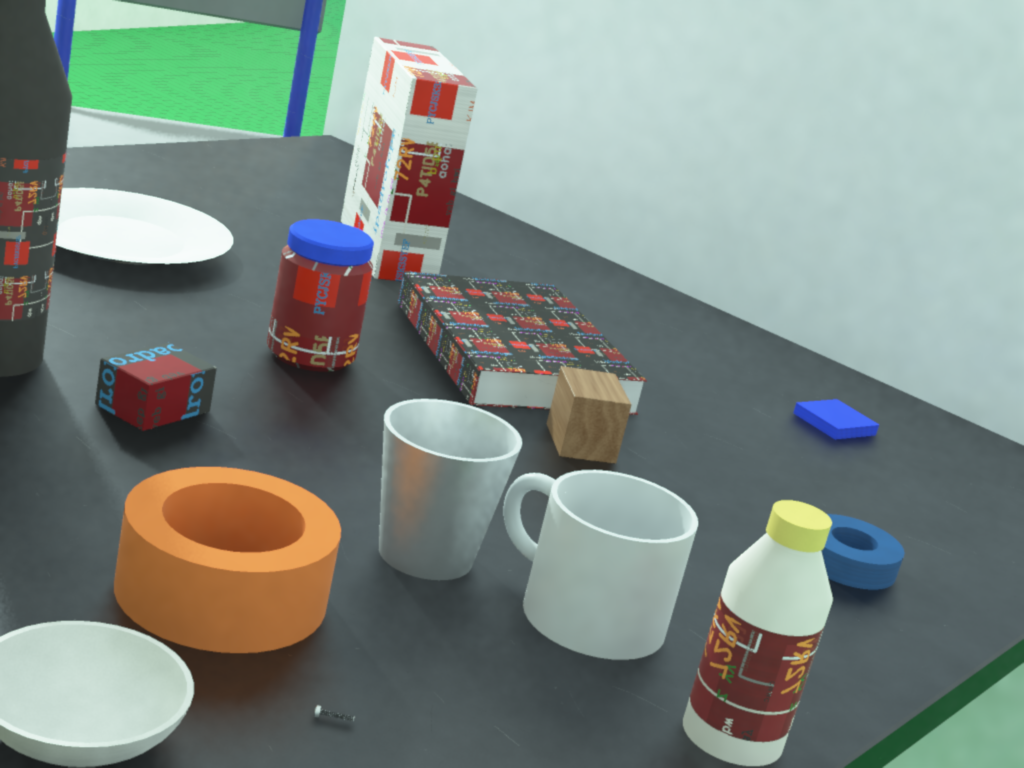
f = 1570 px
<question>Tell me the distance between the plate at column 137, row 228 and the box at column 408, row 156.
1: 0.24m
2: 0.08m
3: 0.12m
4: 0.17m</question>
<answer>1: 0.24m</answer>
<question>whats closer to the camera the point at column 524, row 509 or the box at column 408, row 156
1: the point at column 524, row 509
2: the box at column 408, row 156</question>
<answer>1: the point at column 524, row 509</answer>
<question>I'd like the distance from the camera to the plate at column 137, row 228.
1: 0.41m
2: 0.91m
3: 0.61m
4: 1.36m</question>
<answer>4: 1.36m</answer>
